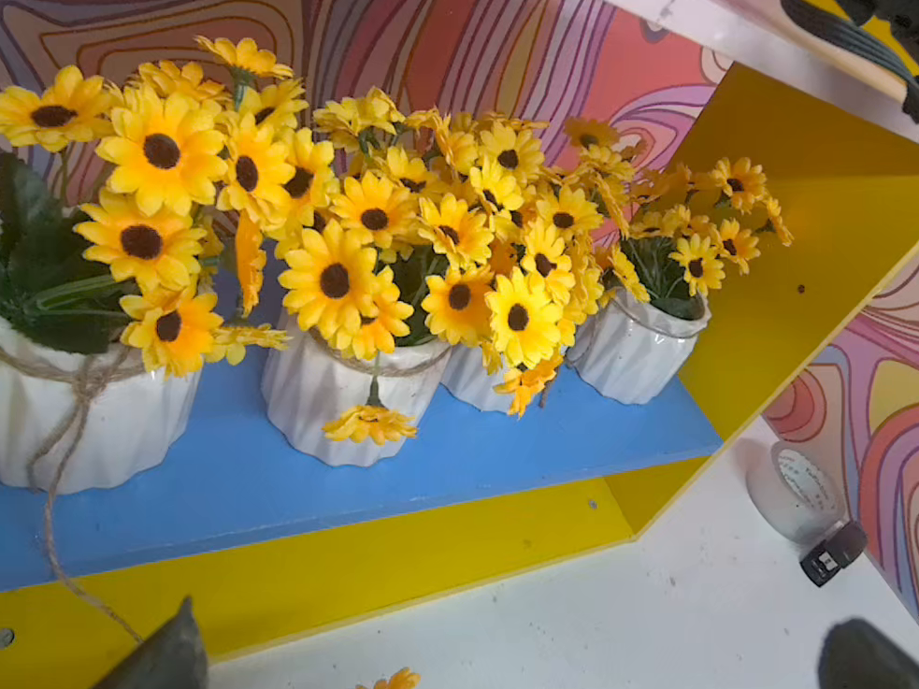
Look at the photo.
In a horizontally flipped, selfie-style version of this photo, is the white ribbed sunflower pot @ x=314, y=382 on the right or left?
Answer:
right
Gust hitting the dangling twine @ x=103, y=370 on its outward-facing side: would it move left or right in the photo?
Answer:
right
